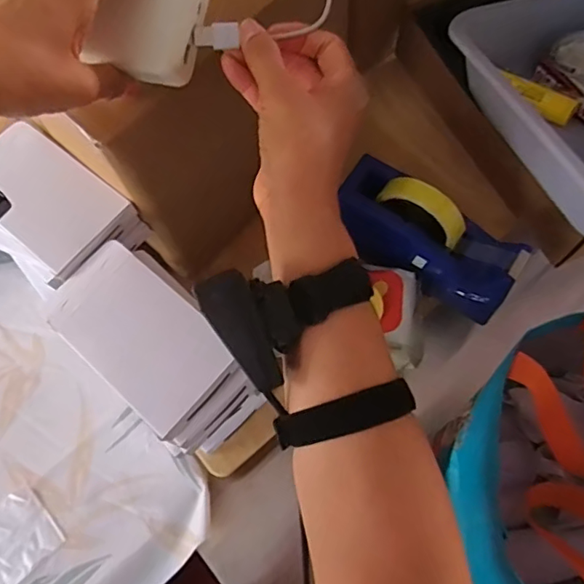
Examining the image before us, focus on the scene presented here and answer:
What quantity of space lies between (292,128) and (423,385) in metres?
0.50

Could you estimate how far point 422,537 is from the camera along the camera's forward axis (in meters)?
0.28

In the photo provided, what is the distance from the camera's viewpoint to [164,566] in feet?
1.69

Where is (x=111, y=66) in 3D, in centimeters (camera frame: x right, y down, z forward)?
(-12.1, -15.1, 35.2)

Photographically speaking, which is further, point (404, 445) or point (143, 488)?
point (143, 488)

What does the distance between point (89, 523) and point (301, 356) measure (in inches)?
14.34

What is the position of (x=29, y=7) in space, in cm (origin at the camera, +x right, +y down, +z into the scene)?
(-14.5, -15.7, 29.0)

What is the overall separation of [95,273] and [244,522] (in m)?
0.35

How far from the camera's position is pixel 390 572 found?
0.27 meters

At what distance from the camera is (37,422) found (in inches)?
22.57

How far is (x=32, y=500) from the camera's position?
0.54 meters

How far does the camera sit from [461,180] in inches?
26.87

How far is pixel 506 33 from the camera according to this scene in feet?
2.01

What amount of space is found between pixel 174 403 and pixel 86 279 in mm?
130

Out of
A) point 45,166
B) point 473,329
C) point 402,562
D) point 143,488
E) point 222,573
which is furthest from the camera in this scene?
point 473,329

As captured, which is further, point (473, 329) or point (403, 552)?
point (473, 329)

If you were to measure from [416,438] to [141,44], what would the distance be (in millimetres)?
300

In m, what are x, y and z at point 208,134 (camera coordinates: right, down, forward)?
(-0.066, -0.125, 0.417)

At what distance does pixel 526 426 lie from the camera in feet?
1.56

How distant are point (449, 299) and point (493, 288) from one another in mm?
50

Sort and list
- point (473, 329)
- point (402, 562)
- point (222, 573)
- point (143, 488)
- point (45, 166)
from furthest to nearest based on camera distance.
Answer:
point (473, 329)
point (222, 573)
point (143, 488)
point (45, 166)
point (402, 562)

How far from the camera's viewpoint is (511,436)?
0.49 meters

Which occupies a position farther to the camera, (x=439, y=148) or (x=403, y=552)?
(x=439, y=148)
